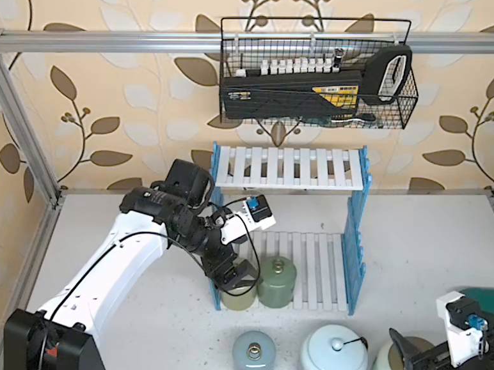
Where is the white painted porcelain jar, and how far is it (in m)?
(333, 358), 0.822 m
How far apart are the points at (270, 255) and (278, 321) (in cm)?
16.4
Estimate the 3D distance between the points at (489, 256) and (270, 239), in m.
0.515
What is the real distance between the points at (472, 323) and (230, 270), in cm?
35.2
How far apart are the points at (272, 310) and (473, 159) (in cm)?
64.9
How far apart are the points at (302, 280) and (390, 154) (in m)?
0.406
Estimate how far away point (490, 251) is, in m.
1.111
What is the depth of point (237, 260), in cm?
72.8
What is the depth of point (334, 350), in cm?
82.3
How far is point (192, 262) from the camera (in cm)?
59.3
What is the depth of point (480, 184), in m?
1.242
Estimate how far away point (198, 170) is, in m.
0.702
